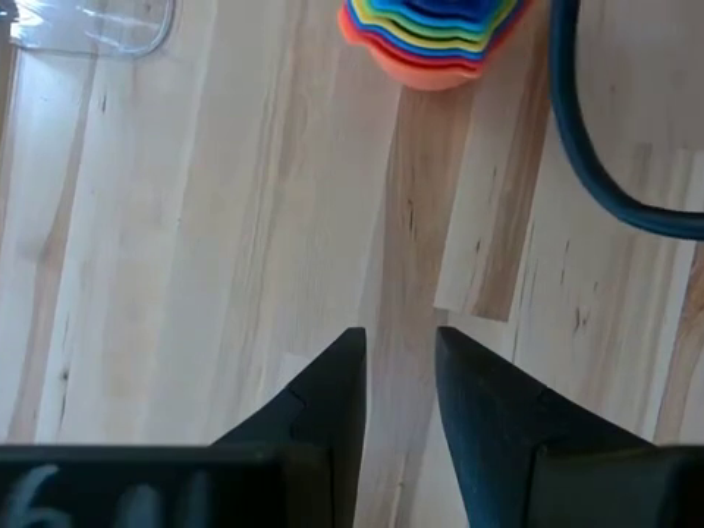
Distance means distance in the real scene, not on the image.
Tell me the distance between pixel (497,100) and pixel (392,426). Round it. The distance of pixel (497,100) from pixel (392,426) is about 21 centimetres.
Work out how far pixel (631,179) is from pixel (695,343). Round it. Straight-line distance, pixel (631,179) to pixel (695,343): 10 centimetres.
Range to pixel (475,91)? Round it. The camera sees pixel (475,91) at a depth of 28 centimetres.
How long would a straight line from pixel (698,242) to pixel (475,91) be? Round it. The estimated distance from pixel (475,91) to pixel (698,242) is 15 centimetres.
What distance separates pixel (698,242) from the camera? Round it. In camera coordinates, pixel (698,242) has a depth of 25 centimetres.
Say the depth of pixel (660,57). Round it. By my estimate, pixel (660,57) is 26 centimetres from the camera.
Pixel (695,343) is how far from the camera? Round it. Relative to the camera, pixel (695,343) sits at a depth of 25 centimetres.
